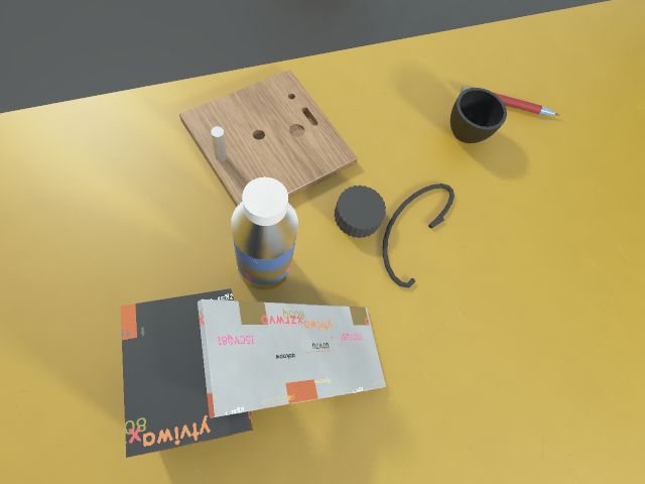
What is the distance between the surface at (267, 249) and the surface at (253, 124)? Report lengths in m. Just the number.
0.19

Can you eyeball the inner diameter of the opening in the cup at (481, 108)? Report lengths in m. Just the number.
0.05

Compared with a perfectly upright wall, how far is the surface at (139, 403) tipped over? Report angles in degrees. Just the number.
90

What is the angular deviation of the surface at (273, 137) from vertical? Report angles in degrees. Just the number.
90

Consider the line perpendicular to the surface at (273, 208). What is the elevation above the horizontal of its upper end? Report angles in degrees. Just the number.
89

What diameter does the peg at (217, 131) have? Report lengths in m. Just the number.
0.01

